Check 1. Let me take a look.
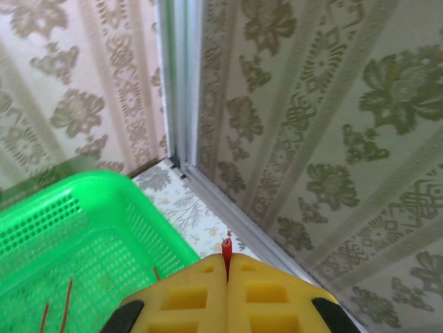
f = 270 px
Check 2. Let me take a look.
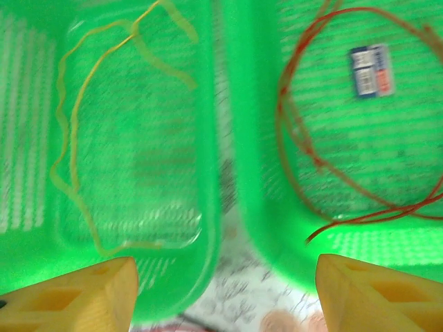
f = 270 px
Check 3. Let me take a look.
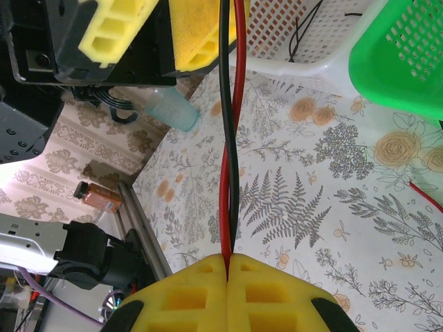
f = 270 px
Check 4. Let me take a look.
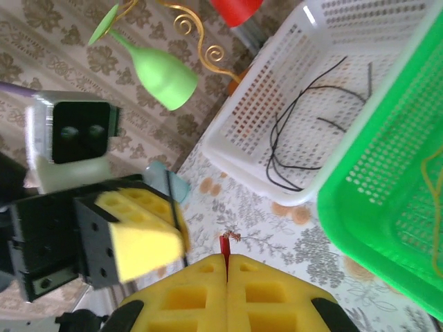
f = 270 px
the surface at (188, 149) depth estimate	808 millimetres.
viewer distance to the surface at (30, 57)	559 millimetres.
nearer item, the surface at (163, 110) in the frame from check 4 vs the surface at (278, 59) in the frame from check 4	The surface at (278, 59) in the frame from check 4.
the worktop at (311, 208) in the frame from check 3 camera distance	310 millimetres.
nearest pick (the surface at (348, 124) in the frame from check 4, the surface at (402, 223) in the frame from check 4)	The surface at (402, 223) in the frame from check 4.
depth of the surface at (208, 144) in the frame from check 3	524 millimetres.
